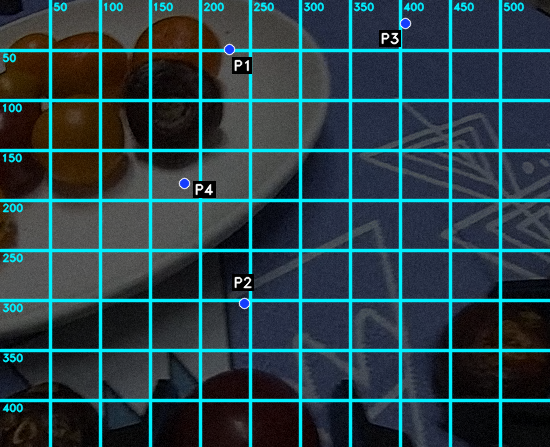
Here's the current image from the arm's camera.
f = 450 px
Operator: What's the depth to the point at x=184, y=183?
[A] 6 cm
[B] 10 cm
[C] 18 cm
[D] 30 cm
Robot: [C]
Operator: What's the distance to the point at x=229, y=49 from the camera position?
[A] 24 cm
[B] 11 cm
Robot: [A]
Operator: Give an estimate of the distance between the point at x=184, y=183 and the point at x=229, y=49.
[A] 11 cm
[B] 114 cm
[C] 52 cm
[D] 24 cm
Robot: [A]
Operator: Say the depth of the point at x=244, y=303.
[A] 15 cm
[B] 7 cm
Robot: [A]
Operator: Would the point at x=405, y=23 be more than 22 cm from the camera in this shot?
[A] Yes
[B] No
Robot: [A]
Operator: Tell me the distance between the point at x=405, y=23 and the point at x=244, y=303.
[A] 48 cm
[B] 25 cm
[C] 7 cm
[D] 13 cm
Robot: [B]
